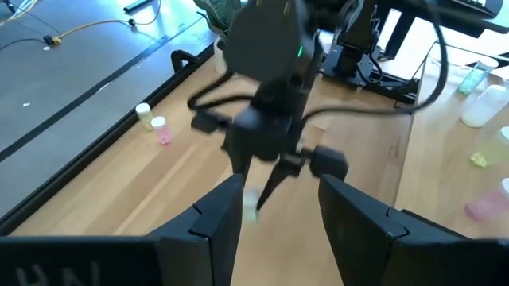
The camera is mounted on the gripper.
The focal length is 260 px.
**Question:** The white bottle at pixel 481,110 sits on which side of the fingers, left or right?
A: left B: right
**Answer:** B: right

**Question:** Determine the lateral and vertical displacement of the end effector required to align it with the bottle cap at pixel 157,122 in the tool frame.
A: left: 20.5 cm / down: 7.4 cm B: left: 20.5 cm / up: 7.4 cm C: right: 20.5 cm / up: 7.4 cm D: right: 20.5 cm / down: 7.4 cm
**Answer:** A: left: 20.5 cm / down: 7.4 cm

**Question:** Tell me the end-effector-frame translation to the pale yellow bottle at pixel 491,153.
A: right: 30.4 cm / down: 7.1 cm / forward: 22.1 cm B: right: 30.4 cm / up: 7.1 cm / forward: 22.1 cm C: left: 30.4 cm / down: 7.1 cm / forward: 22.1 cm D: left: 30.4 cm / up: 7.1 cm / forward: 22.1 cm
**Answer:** A: right: 30.4 cm / down: 7.1 cm / forward: 22.1 cm

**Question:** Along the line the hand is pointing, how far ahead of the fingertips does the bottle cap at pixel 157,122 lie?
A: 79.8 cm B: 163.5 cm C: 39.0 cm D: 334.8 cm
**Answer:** C: 39.0 cm

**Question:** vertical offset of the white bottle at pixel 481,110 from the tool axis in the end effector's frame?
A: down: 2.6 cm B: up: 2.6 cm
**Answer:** A: down: 2.6 cm

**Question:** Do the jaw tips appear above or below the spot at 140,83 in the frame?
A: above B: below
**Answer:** B: below

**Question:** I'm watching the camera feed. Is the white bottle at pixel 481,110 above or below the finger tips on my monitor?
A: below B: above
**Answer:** B: above

